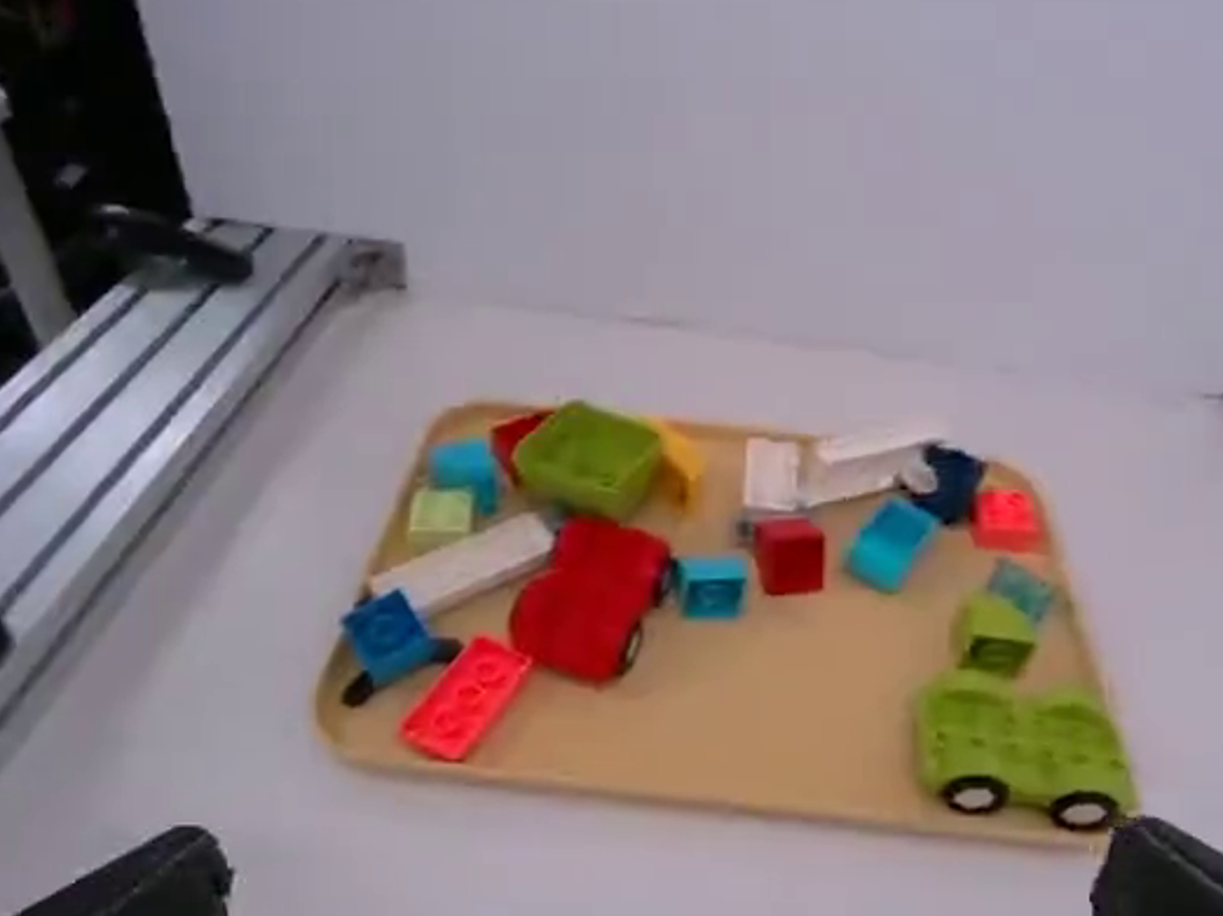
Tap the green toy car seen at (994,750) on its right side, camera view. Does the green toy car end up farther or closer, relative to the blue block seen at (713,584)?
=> Closer
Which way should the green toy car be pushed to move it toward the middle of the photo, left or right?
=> Left
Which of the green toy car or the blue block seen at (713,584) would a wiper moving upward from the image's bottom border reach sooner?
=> The green toy car
